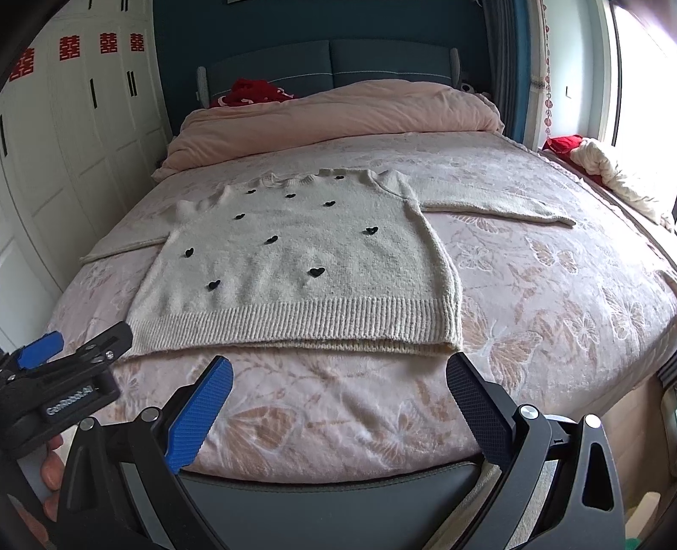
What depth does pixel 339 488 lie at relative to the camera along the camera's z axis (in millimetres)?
190

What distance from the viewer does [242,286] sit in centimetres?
35.6

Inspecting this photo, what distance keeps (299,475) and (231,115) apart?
1410 mm

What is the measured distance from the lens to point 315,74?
1.468 m

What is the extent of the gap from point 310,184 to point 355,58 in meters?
1.570

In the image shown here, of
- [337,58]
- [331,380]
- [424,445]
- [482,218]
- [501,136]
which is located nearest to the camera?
[424,445]

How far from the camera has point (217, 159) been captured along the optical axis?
0.952m

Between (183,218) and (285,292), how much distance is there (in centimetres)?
41.8

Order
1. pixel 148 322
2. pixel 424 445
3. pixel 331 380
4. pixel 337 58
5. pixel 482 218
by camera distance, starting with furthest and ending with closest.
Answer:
pixel 337 58, pixel 482 218, pixel 148 322, pixel 331 380, pixel 424 445

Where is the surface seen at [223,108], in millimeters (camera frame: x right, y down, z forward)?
(-624, -908, 1124)

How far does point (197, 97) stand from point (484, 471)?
8.296 feet

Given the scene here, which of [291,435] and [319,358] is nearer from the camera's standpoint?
[291,435]

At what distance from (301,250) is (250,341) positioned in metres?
0.177

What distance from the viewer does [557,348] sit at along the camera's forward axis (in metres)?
0.229

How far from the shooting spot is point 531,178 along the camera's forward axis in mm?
663

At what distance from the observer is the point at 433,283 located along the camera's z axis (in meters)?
0.324

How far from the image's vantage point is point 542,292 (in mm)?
300

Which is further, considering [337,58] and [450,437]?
[337,58]

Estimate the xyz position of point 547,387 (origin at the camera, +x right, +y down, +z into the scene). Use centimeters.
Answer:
(23.1, 12.1, 20.2)

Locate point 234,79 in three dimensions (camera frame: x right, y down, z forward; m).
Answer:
(-0.752, -1.428, 1.406)

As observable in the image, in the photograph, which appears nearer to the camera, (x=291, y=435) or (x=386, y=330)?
(x=291, y=435)

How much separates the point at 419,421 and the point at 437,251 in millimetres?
240

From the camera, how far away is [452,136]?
1.072m
